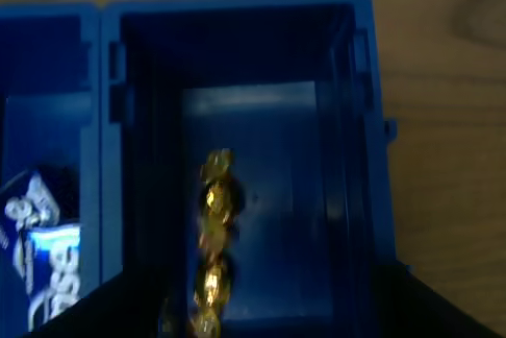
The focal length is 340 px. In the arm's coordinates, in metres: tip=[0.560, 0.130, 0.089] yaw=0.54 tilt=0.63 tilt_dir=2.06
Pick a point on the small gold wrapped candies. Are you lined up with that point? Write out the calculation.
Small gold wrapped candies: at (218, 199)
Going straight down, the gripper lands at: (266, 232)
Gap right in the picture ≈ -0.026 m
Gap up in the picture ≈ 0.017 m
Picture right, in the arm's axes = (cos(yaw), sin(yaw)) = (cos(0.54), sin(0.54)) = (0.858, 0.514)
Picture up, in the arm's axes = (-sin(yaw), cos(yaw)) = (-0.514, 0.858)
Move = gap right × picture right + gap up × picture up = -0.026 × (0.858, 0.514) + 0.017 × (-0.514, 0.858) = (-0.031, 0.001) m
New position = tip + move = (0.560, 0.130) + (-0.031, 0.001) = (0.529, 0.131) m
Length of the move = √((-0.031)² + 0.001²) = 0.031 m
Lined up (within 0.02 m)? 0.031 ≥ 0.02, so no
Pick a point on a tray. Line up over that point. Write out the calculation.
Tray: at (361, 194)
Going straight down, the gripper lands at: (266, 232)
Gap right in the picture ≈ 0.033 m
Gap up in the picture ≈ 0.020 m
Picture right, in the arm's axes = (cos(yaw), sin(yaw)) = (cos(0.54), sin(0.54)) = (0.858, 0.514)
Picture up, in the arm's axes = (-sin(yaw), cos(yaw)) = (-0.514, 0.858)
Move = gap right × picture right + gap up × picture up = 0.033 × (0.858, 0.514) + 0.020 × (-0.514, 0.858) = (0.018, 0.034) m
New position = tip + move = (0.560, 0.130) + (0.018, 0.034) = (0.578, 0.164) m
Length of the move = √(0.018² + 0.034²) = 0.038 m
Lined up to begin with (within 0.02 m)? 0.038 ≥ 0.02, so no
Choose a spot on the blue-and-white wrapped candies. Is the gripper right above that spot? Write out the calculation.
Blue-and-white wrapped candies: at (39, 251)
Going straight down, the gripper lands at: (266, 232)
Gap right in the picture ≈ -0.103 m
Gap up in the picture ≈ -0.008 m
Picture right, in the arm's axes = (cos(yaw), sin(yaw)) = (cos(0.54), sin(0.54)) = (0.858, 0.514)
Picture up, in the arm's axes = (-sin(yaw), cos(yaw)) = (-0.514, 0.858)
Move = gap right × picture right + gap up × picture up = -0.103 × (0.858, 0.514) + (-0.008) × (-0.514, 0.858) = (-0.084, -0.060) m
New position = tip + move = (0.560, 0.130) + (-0.084, -0.060) = (0.476, 0.070) m
Length of the move = √((-0.084)² + (-0.060)²) = 0.103 m
Lined up (within 0.02 m)? 0.103 ≥ 0.02, so no
